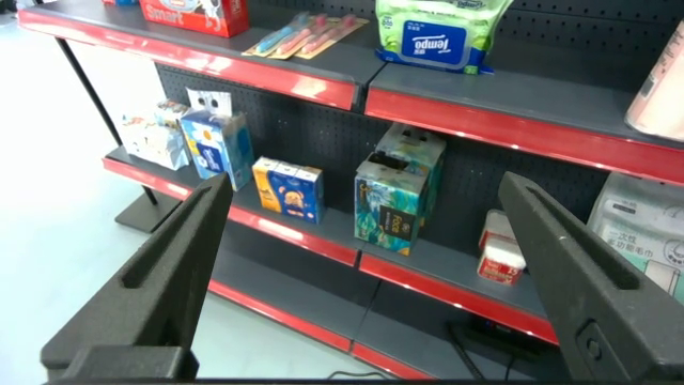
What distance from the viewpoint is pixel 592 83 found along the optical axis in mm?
525

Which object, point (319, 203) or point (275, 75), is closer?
point (275, 75)

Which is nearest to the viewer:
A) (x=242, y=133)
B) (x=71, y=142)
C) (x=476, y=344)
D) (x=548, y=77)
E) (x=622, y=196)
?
(x=548, y=77)

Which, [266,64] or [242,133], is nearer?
[266,64]

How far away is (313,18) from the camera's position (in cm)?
70.8

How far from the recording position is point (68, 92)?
7.642ft

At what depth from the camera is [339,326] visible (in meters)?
1.045

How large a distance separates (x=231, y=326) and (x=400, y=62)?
1.005 meters

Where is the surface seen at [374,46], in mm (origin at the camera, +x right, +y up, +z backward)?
(60, 279, -636)

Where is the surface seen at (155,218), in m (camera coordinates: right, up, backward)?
(-0.805, -0.084, -1.501)

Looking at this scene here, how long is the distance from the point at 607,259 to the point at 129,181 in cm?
198.9

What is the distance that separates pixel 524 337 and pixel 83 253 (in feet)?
5.406

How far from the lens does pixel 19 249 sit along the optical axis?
4.741 feet

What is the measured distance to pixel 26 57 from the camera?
105.28 inches

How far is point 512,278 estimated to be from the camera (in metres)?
0.714

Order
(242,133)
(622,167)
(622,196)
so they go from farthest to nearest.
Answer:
(242,133) > (622,196) > (622,167)

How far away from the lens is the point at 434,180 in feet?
2.505

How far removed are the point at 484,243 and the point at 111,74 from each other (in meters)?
2.582

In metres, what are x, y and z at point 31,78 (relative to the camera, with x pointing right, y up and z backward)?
(-2.195, 0.854, -2.449)

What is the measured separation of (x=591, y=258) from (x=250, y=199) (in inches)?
34.48

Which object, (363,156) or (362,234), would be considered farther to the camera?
(363,156)

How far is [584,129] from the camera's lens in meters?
0.430

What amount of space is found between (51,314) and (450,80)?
150.6 cm
